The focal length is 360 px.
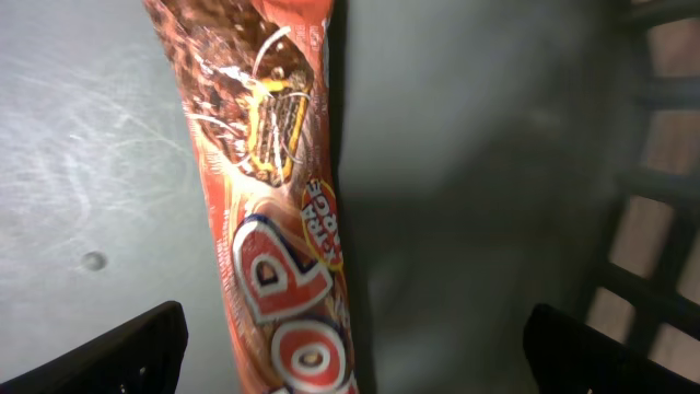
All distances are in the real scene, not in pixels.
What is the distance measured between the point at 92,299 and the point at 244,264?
6.5 cm

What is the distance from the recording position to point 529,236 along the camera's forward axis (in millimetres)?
134

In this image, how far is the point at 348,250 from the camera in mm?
126

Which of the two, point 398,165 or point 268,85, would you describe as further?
point 398,165

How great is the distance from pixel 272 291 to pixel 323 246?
0.02 m

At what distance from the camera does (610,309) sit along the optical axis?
128 millimetres

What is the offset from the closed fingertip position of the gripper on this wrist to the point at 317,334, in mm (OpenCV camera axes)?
(-9, 7, 9)

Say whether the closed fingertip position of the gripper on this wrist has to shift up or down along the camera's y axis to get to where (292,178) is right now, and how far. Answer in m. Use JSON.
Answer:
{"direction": "up", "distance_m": 0.039}

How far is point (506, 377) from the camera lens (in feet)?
0.48

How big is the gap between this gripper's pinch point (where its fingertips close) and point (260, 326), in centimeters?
2.6

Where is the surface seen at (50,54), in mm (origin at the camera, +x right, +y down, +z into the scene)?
(-87, -41, 101)

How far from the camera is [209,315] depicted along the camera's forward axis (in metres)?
0.13

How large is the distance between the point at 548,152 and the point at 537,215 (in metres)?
0.02

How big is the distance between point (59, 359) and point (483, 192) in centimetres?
12.3

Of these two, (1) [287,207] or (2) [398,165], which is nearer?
(1) [287,207]

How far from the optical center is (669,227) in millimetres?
114

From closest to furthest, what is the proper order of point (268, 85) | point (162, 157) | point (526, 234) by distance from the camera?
point (268, 85) < point (162, 157) < point (526, 234)

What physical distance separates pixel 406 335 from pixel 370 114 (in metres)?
0.08

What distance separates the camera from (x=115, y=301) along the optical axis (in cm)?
12.1

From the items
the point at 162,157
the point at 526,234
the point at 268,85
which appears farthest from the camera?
the point at 526,234

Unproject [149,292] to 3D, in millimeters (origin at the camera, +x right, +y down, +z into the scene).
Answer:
(-70, 33, 122)

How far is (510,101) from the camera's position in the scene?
0.12 metres

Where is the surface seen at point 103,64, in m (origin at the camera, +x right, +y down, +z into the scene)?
(-0.073, -0.039, 0.103)

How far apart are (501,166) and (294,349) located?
0.303 feet

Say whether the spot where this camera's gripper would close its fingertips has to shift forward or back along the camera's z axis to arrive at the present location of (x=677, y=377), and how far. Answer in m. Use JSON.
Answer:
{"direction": "back", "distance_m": 0.037}

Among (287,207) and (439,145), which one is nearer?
(287,207)

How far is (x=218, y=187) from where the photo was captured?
96 millimetres
